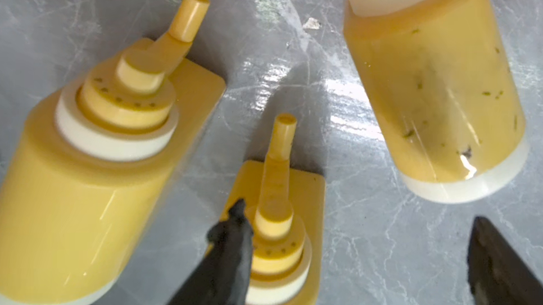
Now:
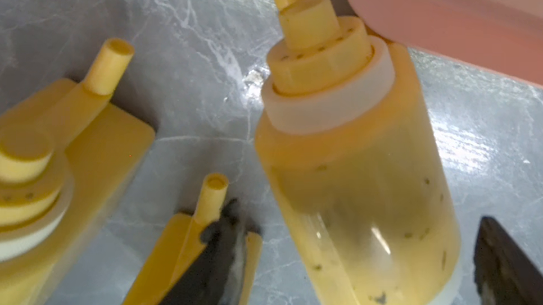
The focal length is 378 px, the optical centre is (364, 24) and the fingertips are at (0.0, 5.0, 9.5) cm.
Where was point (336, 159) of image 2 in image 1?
[424, 25]
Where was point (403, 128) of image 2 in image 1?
[473, 5]
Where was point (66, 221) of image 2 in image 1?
[176, 136]
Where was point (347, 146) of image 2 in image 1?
[432, 16]
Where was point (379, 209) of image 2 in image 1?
[461, 68]
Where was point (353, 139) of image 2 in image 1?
[436, 9]
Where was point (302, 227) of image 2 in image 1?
[390, 100]
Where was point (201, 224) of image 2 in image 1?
[276, 159]
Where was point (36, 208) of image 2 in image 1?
[157, 117]
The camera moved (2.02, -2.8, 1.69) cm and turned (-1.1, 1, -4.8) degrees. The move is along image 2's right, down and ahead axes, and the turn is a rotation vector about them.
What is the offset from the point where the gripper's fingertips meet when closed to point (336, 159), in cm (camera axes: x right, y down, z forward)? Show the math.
Match in image 1: (424, 25)
Lens distortion: small
Without the rotation = (424, 25) rotated by (1.1, -1, 4.8) degrees = (417, 22)
Shift in y = 22 - 159 = -137 px
Pixels from centre = 22 - 24 = -2 px
Depth = (focal length * move down - pixels from centre * move ahead) / shift = (378 * (-2.8) - (-2) * 1.69) / (-137) = (-1058.4 - (-3.38)) / (-137) = -1055.02 / (-137) = 7.7 cm
Right of the camera ~ -0.6 cm
Down from the camera ~ 2.6 cm
Offset = (right, down, depth) - fingertips = (-0.6, 2.6, 7.7) - (0.0, 5.0, 9.5) = (-0.6, -2.4, -1.8) cm
Between the fingers? no
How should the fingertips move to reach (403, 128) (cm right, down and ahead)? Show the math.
Match in image 1: (473, 5)
Lens distortion: small
Without the rotation = (473, 5) rotated by (1.1, -1, 4.8) degrees = (467, 7)
Shift in y = 7 - 128 = -121 px
Pixels from centre = 7 - 24 = -17 px
Depth = (focal length * move down - pixels from centre * move ahead) / shift = (378 * (-2.8) - (-17) * 1.69) / (-121) = (-1058.4 - (-28.73)) / (-121) = -1029.67 / (-121) = 8.5 cm
Right of the camera = (x - centre x) * depth / focal length = (403 - 364) * 8.5 / 378 = 0.9 cm
Down from the camera = (y - centre y) * depth / focal length = (128 - 24) * 8.5 / 378 = 2.3 cm
Offset = (right, down, depth) - fingertips = (0.9, 2.3, 8.5) - (0.0, 5.0, 9.5) = (0.9, -2.7, -1.0) cm
Between the fingers? no
